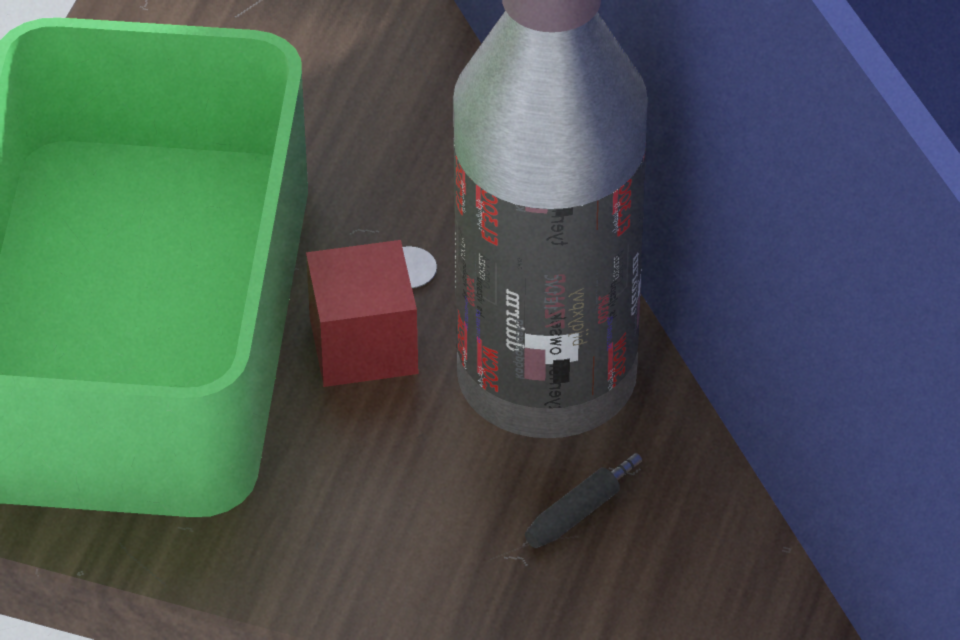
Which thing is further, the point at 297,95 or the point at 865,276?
the point at 297,95

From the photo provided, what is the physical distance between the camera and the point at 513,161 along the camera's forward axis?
1.173 meters

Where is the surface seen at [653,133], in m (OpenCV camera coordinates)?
(0.056, -0.060, 1.246)

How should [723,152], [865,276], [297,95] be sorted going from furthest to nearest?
1. [297,95]
2. [723,152]
3. [865,276]

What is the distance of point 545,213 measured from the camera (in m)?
1.186

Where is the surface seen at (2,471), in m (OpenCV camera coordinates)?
(-0.153, 0.049, 1.235)

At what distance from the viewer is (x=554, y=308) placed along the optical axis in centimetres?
121.9

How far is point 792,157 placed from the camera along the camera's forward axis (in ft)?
3.729

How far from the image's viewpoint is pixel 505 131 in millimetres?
1171

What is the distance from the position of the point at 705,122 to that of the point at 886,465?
0.422 ft

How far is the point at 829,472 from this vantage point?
118.9cm

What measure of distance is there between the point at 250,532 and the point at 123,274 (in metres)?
0.121

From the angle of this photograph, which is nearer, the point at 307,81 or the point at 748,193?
the point at 748,193

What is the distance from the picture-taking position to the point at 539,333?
1.228 m

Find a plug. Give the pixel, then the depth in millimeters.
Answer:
(578, 503), 1235 millimeters

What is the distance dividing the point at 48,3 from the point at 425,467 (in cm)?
131.0

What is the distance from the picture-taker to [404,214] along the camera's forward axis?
4.378 ft

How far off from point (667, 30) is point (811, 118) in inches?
4.08
